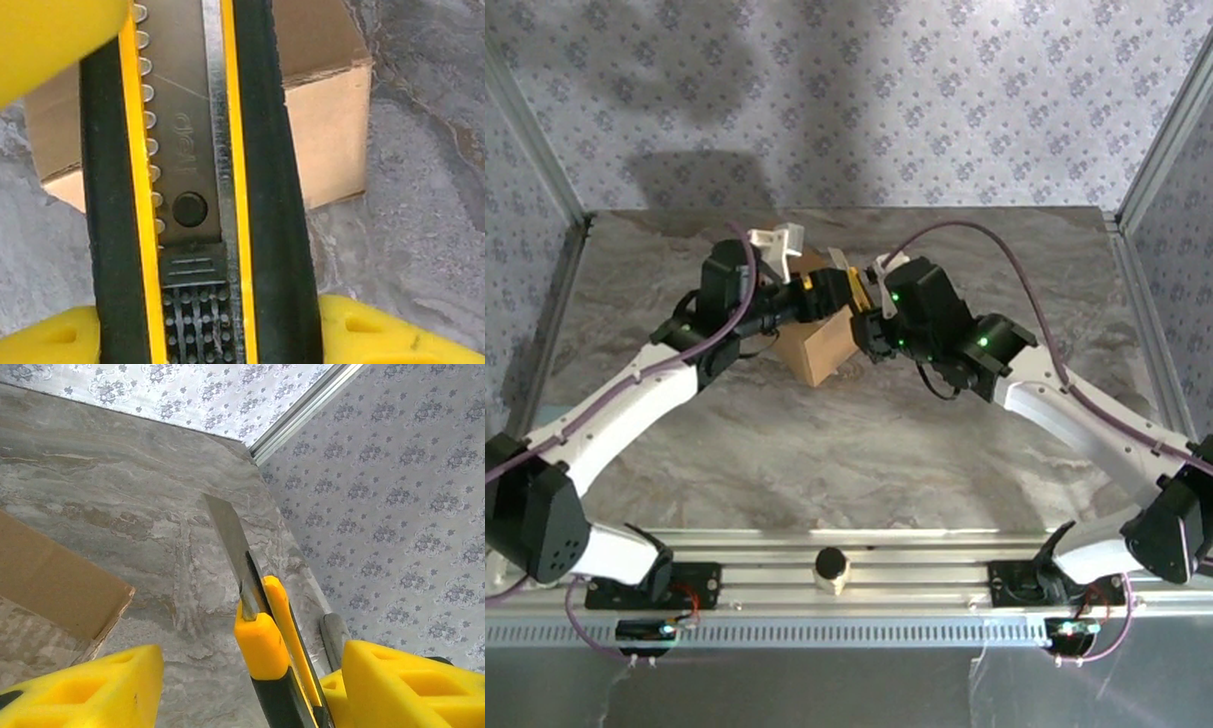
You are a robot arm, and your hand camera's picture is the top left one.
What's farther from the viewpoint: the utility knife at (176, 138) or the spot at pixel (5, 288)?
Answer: The spot at pixel (5, 288).
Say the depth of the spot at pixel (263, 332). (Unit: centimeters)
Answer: 8.3 cm.
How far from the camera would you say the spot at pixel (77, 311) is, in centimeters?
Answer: 8.7 cm.
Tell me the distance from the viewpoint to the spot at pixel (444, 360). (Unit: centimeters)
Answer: 7.7 cm.
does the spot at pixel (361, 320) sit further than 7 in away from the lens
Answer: No.
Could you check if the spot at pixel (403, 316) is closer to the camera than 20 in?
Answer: Yes.
